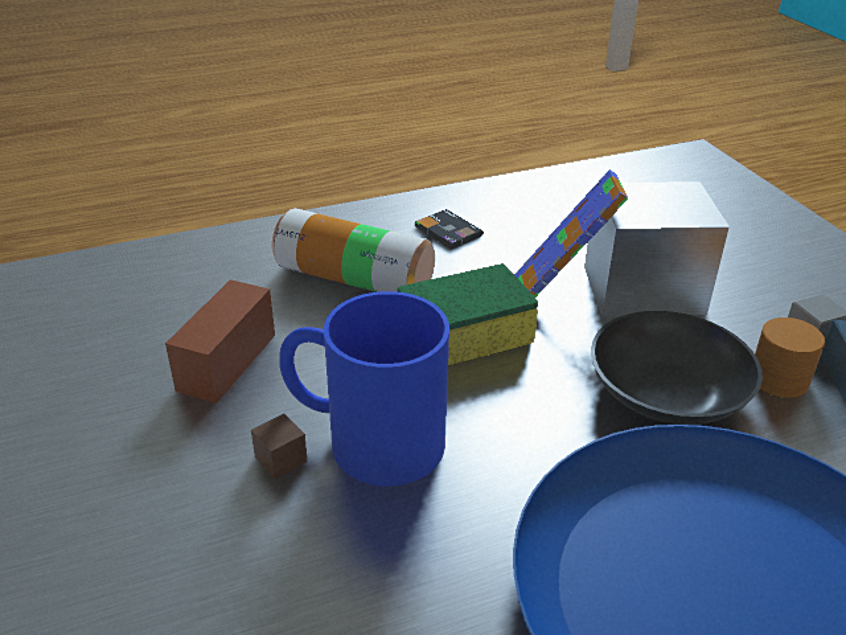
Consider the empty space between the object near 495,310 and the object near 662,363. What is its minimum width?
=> 0.048 m
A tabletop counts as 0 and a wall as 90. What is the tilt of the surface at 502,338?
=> 90°
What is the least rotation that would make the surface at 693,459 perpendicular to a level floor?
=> 62°
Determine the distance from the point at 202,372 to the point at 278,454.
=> 0.097 m
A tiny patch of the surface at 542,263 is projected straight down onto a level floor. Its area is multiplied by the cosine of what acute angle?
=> 55°
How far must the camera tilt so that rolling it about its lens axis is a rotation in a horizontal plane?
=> 54°
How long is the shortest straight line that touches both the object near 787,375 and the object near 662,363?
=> 0.007 m
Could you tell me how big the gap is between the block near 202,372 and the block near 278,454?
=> 0.065 m
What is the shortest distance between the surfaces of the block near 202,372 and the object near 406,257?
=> 0.071 m
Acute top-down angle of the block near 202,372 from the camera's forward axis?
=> 21°
